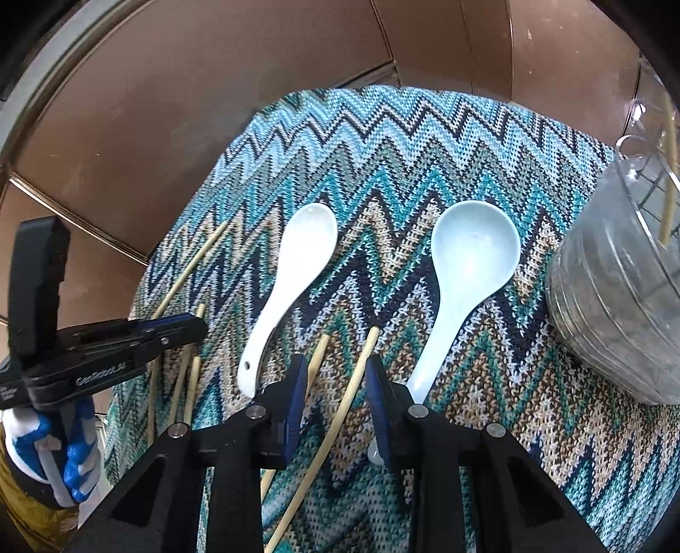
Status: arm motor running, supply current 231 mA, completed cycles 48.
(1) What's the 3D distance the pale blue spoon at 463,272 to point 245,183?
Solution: 8.7 inches
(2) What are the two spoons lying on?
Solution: A zigzag-patterned cloth
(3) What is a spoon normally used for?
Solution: A spoon is normally used for scooping, stirring, serving or eating food.
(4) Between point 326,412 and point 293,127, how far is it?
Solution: 11.1 inches
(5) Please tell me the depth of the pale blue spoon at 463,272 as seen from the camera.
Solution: 5.1 inches
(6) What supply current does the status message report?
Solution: The reported supply current is 231 mA.
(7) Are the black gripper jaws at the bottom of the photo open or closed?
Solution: The gripper jaws are open.
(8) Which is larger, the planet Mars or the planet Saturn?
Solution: Saturn is larger than Mars.
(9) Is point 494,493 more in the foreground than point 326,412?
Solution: yes
